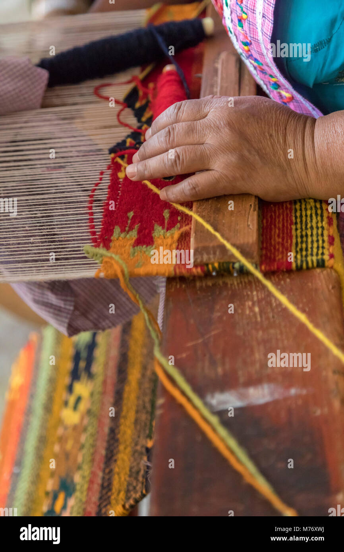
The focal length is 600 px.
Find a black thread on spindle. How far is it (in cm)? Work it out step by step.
Pixel: (121, 52)
Edge pixels: (49, 72), (202, 28)
Apparent span = sqrt((202 - 49)^2 + (72 - 28)^2) = 159 px
Actual span: about 17.0 cm
Distance from the camera = focal length * actual span / apparent span = 600 * 17.0 / 159 = 64.2 cm
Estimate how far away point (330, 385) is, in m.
0.402
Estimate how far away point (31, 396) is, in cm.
85.3
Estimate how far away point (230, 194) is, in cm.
48.3
